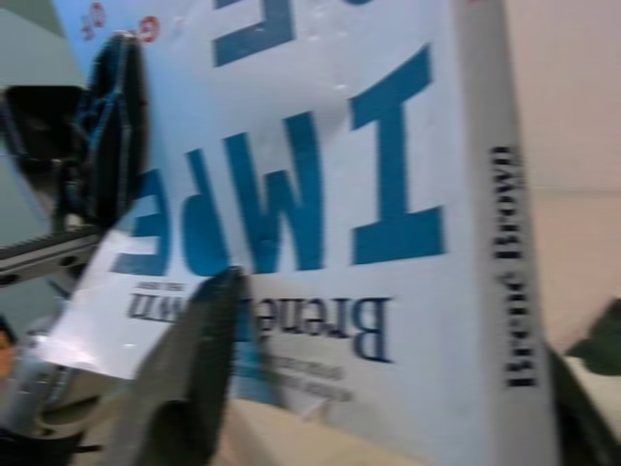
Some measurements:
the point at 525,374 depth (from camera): 8.1 centimetres
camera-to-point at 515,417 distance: 7.6 centimetres
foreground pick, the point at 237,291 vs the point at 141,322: The point at 237,291
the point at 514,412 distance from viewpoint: 7.7 centimetres
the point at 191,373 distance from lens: 7.0 centimetres
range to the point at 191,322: 8.3 centimetres
